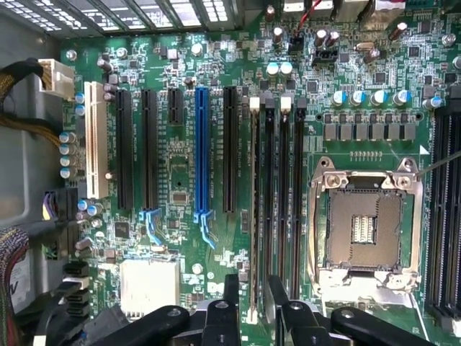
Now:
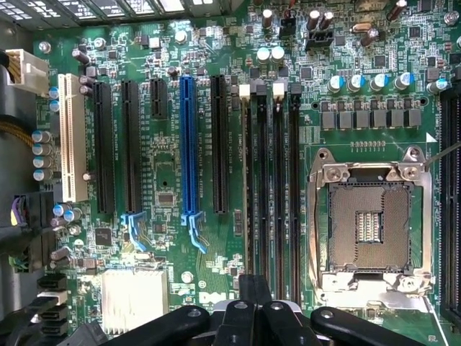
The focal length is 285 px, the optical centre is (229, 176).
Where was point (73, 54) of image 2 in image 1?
[98, 63]
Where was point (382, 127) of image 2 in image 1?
[379, 139]
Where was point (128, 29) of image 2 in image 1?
[148, 41]
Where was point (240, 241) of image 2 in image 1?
[247, 238]
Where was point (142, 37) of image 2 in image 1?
[161, 48]
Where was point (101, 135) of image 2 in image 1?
[122, 138]
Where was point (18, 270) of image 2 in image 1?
[48, 258]
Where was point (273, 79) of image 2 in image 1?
[281, 92]
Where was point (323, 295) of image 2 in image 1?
[319, 289]
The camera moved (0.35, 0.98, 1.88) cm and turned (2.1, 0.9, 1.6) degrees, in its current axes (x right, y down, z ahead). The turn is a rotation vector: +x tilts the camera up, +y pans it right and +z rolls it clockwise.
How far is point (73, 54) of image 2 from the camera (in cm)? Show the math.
Same point in image 1: (98, 63)
Lens distortion: small
Without the rotation = (98, 63) rotated by (-2.1, -0.9, -1.6) degrees = (91, 78)
Parallax in y = 78 − 54 = 24 px
Pixels from centre = 78 − 176 = -98 px
Depth = (focal length × move down − pixels from centre × move ahead) / parallax = (285 × 0.98 − (-98) × 1.88) / 24 = (279.3 − (-184.24)) / 24 = 463.54 / 24 = 19.3 cm
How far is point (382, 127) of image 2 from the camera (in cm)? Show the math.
Same point in image 1: (379, 139)
Lens distortion: small
Without the rotation = (379, 139) rotated by (-2.1, -0.9, -1.6) degrees = (372, 146)
Parallax in y = 146 − 127 = 19 px
Pixels from centre = 146 − 176 = -30 px
Depth = (focal length × move down − pixels from centre × move ahead) / parallax = (285 × 0.98 − (-30) × 1.88) / 19 = (279.3 − (-56.4)) / 19 = 335.7 / 19 = 17.7 cm
